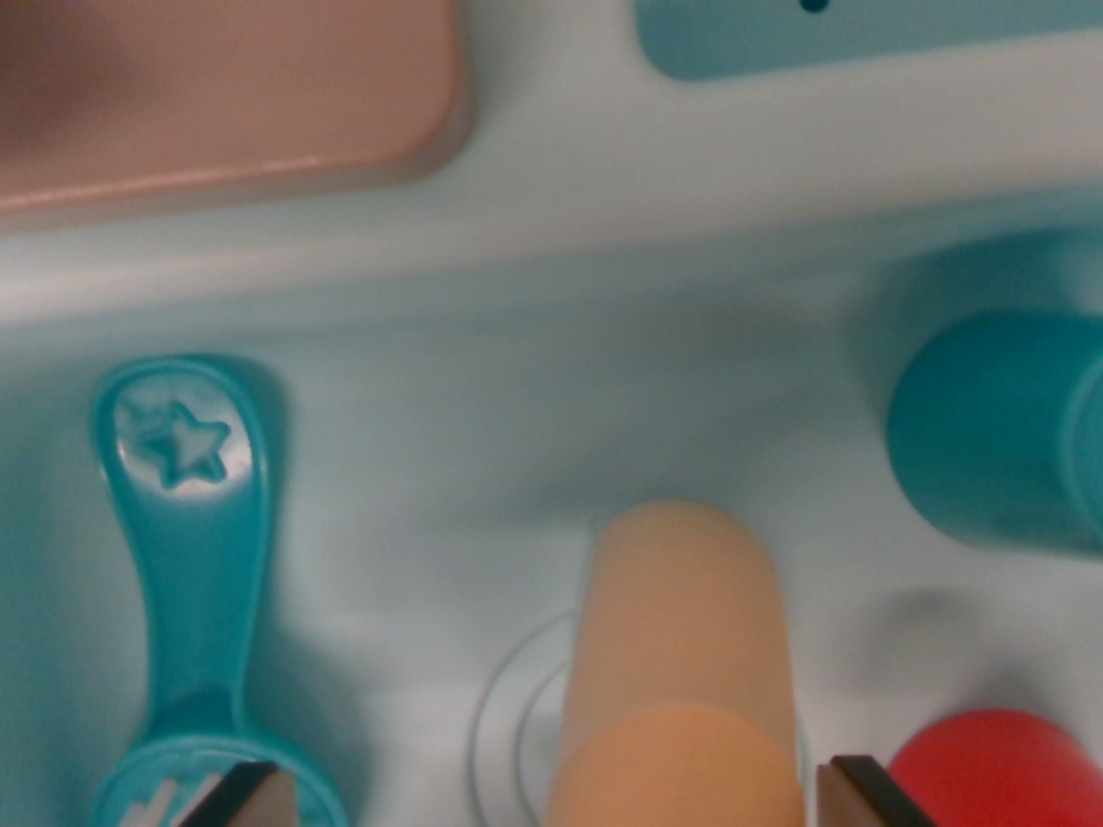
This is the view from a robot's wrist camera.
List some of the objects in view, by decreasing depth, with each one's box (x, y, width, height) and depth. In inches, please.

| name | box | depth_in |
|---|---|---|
| teal plastic spoon | [93, 358, 253, 469] | 6.9 |
| red round object | [889, 710, 214, 117] | 6.5 |
| teal cup | [886, 312, 217, 238] | 5.7 |
| orange cylinder | [545, 501, 260, 326] | 4.3 |
| brown plastic tray | [0, 0, 470, 214] | 4.1 |

